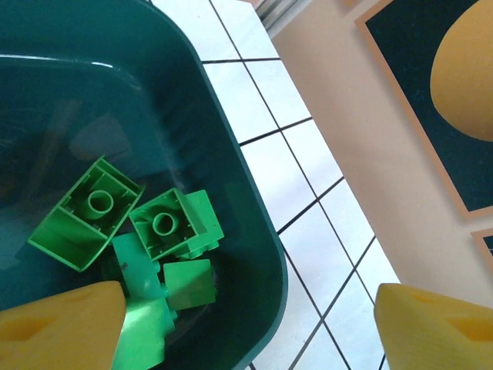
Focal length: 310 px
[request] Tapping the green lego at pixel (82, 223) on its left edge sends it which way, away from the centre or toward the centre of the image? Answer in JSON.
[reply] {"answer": "toward the centre"}
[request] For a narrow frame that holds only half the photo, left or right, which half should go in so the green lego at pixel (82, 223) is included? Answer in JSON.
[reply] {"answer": "left"}
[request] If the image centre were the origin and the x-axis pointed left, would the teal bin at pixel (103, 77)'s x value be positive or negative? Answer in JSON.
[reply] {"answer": "positive"}
